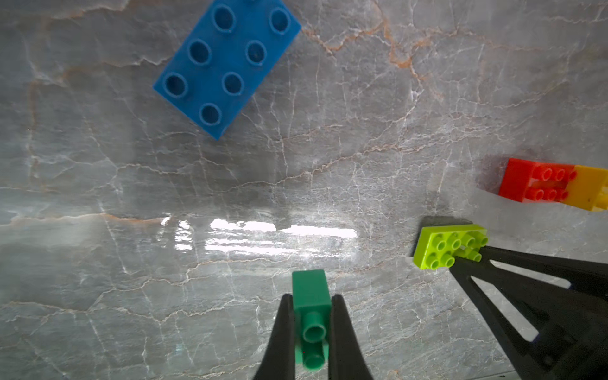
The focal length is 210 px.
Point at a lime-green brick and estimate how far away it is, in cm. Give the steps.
Position in the image: (444, 242)
Edge pixels: (449, 225), (451, 265)
Span in the image = sqrt((451 - 449)**2 + (265 - 225)**2) = 40 px
Physical span ~ 3.2 cm
Depth = focal length * physical span / span in the image = 210 * 3.2 / 40 = 16.8 cm
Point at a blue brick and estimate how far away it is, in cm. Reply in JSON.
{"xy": [224, 60], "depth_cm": 9.1}
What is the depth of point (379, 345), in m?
0.204
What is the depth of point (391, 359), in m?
0.215
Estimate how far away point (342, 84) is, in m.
0.126
